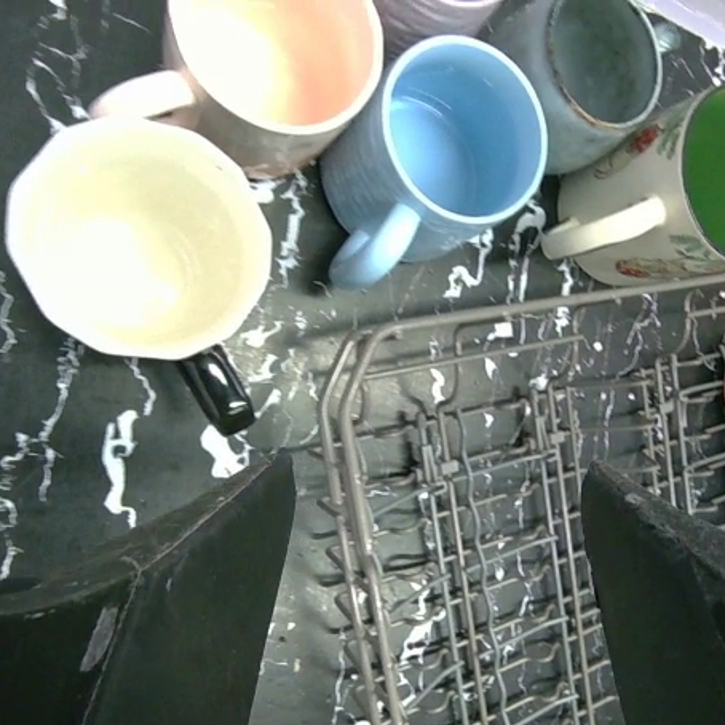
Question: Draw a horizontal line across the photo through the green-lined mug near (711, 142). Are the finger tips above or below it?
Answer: below

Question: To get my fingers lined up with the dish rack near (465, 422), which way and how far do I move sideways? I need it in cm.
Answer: 1.6 to the right

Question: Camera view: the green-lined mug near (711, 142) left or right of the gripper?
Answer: right

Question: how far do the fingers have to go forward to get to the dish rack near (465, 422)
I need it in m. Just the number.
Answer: 0.159

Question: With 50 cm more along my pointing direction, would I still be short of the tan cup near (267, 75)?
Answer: no

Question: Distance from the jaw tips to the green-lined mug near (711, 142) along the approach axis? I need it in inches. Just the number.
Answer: 10.8

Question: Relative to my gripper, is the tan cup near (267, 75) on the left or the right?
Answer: left

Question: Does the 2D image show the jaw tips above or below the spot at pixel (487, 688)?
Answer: above

